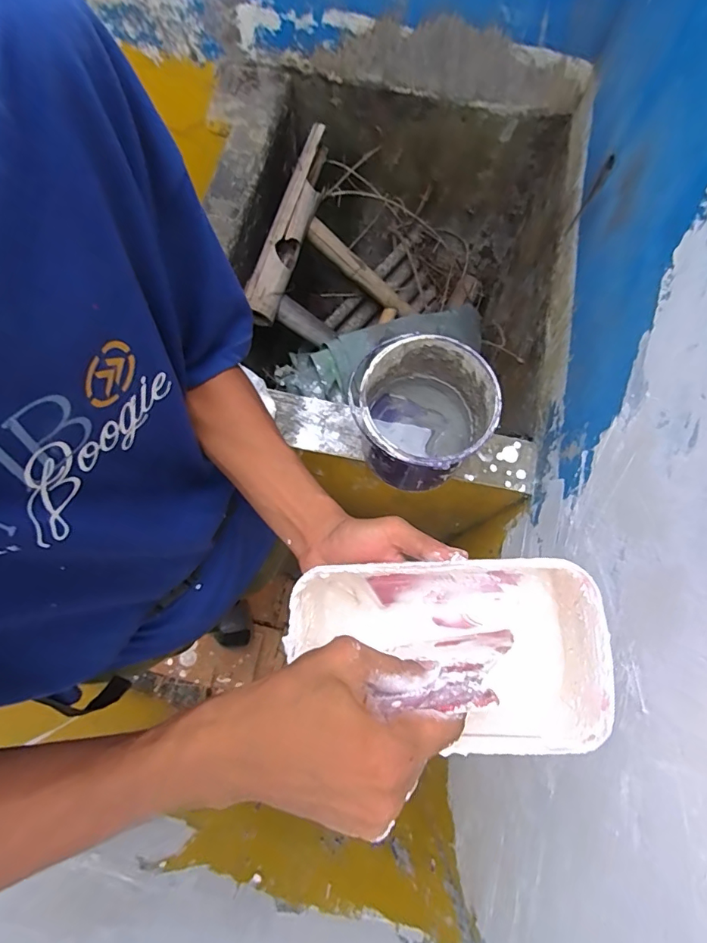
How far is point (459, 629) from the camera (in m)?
0.27
